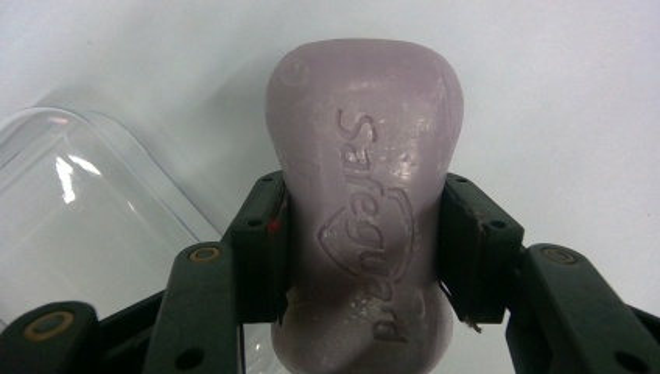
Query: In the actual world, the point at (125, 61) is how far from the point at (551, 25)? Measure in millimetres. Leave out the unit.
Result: 174
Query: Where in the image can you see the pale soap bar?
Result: (365, 226)
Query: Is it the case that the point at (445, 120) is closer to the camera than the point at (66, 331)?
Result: no
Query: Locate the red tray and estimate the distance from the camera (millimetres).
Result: red tray not visible
